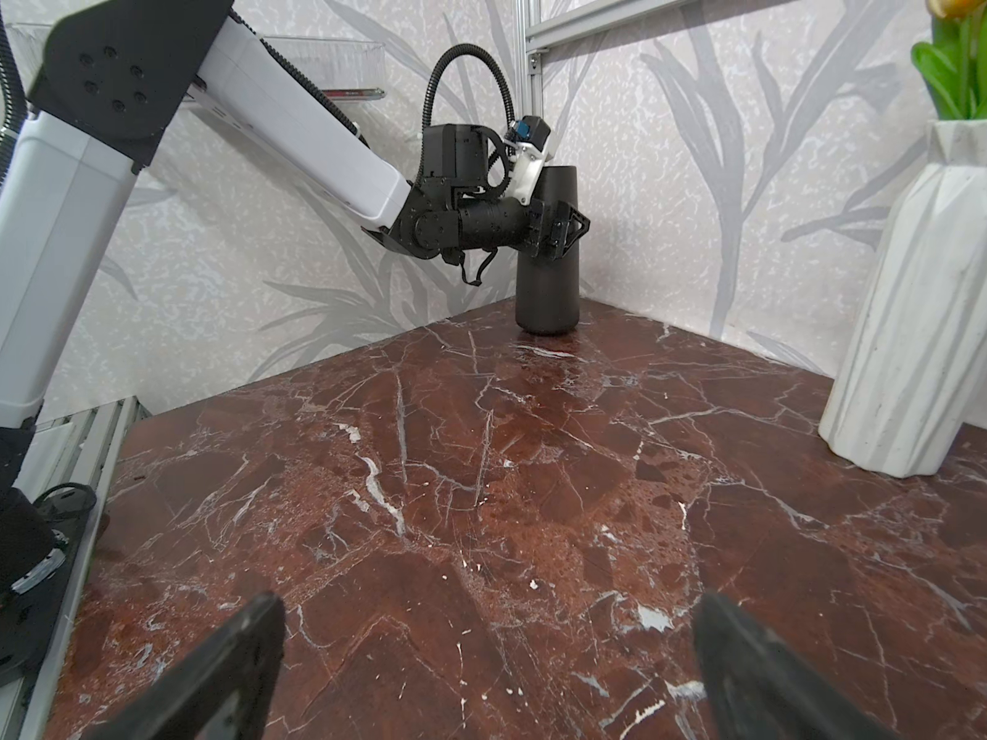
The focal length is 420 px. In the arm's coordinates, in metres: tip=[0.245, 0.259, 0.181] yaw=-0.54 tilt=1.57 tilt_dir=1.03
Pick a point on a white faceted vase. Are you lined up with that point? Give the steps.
White faceted vase: at (978, 211)
Going straight down, the gripper lands: below the image
Error right in the image ≈ 0.312 m
Error up in the image ≈ 0.205 m
Image right, in the arm's axes = (cos(yaw), sin(yaw)) = (cos(-0.54), sin(-0.54)) = (0.858, -0.514)
Image up, in the arm's axes = (-sin(yaw), cos(yaw)) = (0.514, 0.858)
Move = error right × image right + error up × image up = 0.312 × (0.858, -0.514) + 0.205 × (0.514, 0.858) = (0.373, 0.016) m
Target = tip + move = (0.245, 0.259) + (0.373, 0.016) = (0.618, 0.275) m
Distance to move = √(0.373² + 0.016²) = 0.373 m
Lined up (within 0.02 m)? 0.373 ≥ 0.02, so no
